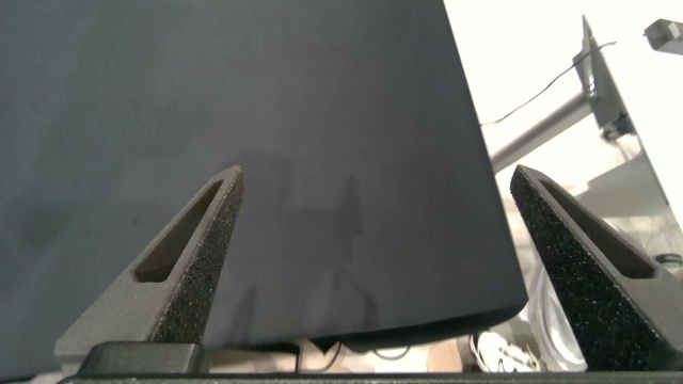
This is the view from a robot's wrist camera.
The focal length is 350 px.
| the point at (x=48, y=127) depth estimate | 0.29m |
| depth of the point at (x=12, y=189) | 0.27m |
| 3D dist the point at (x=110, y=17) to the metal stand at (x=598, y=74) | 0.77m |
| depth separation the point at (x=60, y=345) to the metal stand at (x=598, y=74) | 0.58m |
| Distance (the point at (x=48, y=127), the point at (x=93, y=42)) | 0.10m |
| the point at (x=661, y=155) depth beyond the point at (x=90, y=47) | 0.24m |
| depth of the point at (x=93, y=42) | 0.33m |
